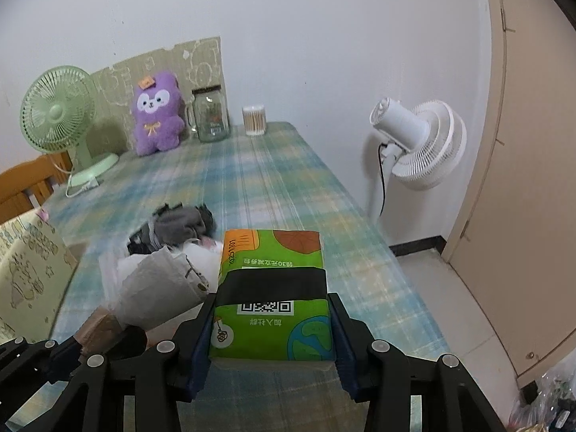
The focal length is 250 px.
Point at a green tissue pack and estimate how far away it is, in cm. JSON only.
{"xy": [290, 328], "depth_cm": 9.2}
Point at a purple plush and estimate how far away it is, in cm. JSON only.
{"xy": [156, 104], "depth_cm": 49.5}
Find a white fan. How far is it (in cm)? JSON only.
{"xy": [425, 145], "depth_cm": 52.1}
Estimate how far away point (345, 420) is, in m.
0.124
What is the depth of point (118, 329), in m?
0.105
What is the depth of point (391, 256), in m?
0.233
